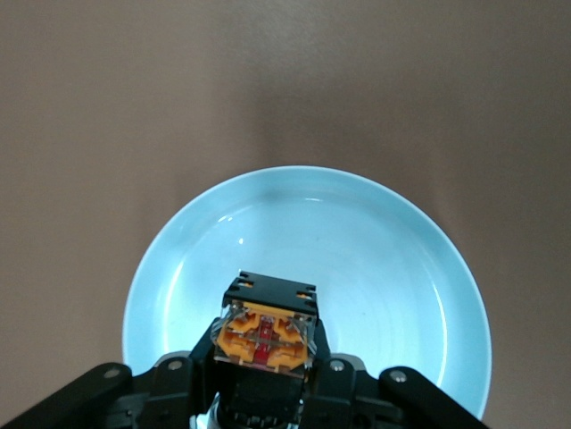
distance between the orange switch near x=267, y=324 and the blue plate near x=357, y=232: 84 mm
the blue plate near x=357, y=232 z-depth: 185 mm
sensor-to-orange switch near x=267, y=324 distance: 120 mm
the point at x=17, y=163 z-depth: 215 mm
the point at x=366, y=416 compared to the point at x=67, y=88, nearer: the point at x=366, y=416
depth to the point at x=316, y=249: 189 mm
